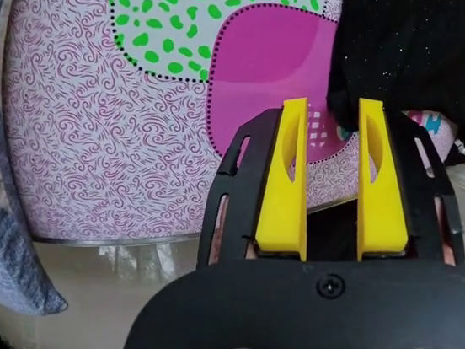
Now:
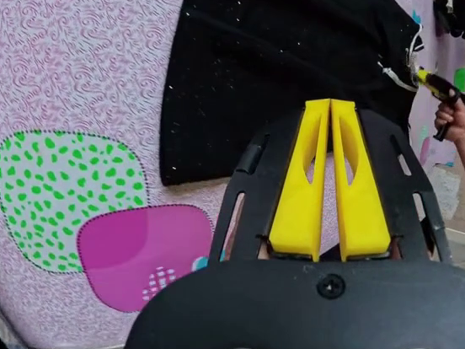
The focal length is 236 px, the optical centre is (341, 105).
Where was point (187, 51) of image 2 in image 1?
out of view
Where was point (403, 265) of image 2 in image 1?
on the gripper
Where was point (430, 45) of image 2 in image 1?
out of view
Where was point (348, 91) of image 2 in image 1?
out of view
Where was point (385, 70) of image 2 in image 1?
out of view
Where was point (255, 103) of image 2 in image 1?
out of view
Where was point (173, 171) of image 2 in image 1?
out of view
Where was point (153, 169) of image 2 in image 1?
out of view
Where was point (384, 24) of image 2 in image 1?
out of view
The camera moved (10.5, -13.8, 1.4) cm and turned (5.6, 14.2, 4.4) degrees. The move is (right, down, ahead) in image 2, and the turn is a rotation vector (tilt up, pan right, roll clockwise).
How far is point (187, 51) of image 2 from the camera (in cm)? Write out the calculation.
Same point in image 1: out of view, so can't triangulate
Depth ≈ 17.9 cm
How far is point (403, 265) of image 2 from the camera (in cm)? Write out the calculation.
Same point in image 1: it moves with the camera, so can't triangulate
Depth ≈ 5.0 cm
